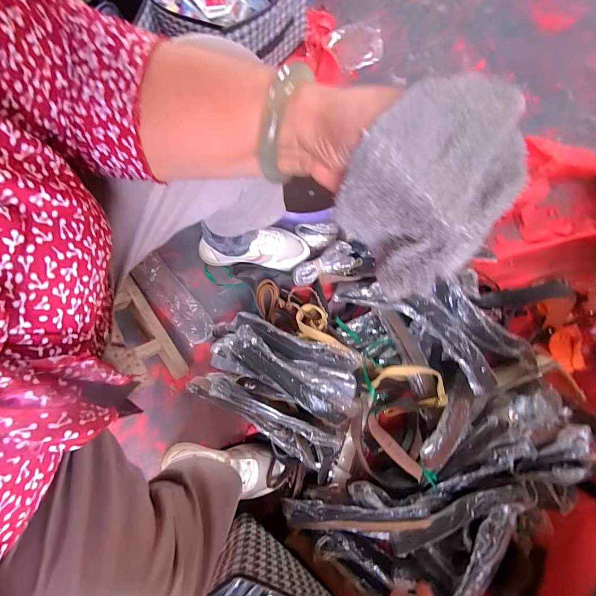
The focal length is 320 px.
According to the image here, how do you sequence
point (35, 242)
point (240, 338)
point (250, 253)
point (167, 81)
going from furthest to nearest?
1. point (250, 253)
2. point (240, 338)
3. point (167, 81)
4. point (35, 242)

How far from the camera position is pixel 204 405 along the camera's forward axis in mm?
686

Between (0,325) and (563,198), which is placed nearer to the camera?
(0,325)

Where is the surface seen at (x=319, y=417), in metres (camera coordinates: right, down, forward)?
(0.040, 0.229, 0.618)

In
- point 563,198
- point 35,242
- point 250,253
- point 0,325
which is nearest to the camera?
point 0,325

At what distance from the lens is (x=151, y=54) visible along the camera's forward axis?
0.216 m

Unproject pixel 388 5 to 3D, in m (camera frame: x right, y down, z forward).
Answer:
(0.269, -0.873, 0.967)

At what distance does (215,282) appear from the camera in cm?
73.2

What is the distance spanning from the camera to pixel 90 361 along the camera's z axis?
0.223 m

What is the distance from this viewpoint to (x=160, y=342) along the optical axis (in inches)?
26.28

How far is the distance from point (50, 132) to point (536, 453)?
772mm

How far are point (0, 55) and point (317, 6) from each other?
1080 mm

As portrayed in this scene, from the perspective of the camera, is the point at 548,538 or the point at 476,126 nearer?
the point at 476,126

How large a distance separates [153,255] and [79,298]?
0.546 meters

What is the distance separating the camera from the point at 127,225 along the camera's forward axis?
37.1 centimetres

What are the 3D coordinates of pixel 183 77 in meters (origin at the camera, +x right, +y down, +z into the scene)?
(-0.075, -0.145, 0.213)

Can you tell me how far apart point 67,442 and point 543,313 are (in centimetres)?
89.2

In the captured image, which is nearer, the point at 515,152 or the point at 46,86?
the point at 515,152

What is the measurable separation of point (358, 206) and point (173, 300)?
605 mm

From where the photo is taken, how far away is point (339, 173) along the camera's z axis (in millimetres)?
200

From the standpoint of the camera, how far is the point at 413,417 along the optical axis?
64.7 cm

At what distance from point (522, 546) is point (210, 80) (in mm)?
897

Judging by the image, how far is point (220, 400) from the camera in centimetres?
59.8
